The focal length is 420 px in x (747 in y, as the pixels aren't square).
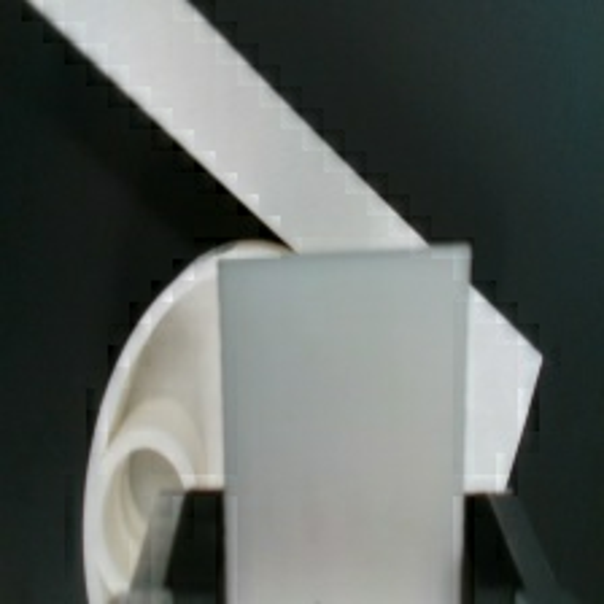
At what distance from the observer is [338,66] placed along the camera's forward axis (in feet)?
0.50

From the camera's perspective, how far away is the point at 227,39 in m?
0.15

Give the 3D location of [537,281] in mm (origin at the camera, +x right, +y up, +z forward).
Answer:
(91, 3, 168)

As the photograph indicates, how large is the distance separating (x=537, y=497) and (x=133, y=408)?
0.518 ft

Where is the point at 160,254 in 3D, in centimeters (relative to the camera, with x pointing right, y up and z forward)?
(-5.2, 0.8, 15.1)

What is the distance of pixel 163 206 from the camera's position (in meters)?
0.15

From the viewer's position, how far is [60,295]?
0.487 ft

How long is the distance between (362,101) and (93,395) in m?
0.11

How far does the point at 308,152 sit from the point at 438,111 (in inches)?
2.41

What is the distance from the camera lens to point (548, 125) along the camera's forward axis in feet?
0.54

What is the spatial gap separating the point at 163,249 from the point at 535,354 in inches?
5.01

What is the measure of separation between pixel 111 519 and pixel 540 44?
0.18 metres

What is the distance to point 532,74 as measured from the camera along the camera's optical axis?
0.16 metres

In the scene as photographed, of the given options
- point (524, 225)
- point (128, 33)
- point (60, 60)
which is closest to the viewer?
point (128, 33)

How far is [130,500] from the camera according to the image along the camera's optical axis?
0.483 ft

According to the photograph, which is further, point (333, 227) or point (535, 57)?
point (535, 57)

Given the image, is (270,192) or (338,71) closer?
(270,192)

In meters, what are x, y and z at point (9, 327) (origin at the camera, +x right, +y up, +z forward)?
(-0.103, -0.006, 0.147)

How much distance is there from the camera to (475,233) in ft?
0.54

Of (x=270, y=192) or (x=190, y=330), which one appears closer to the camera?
(x=270, y=192)

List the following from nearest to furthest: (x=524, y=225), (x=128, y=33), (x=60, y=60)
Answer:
(x=128, y=33) < (x=60, y=60) < (x=524, y=225)

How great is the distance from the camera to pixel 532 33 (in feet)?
0.53

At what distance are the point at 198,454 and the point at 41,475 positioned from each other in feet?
0.20
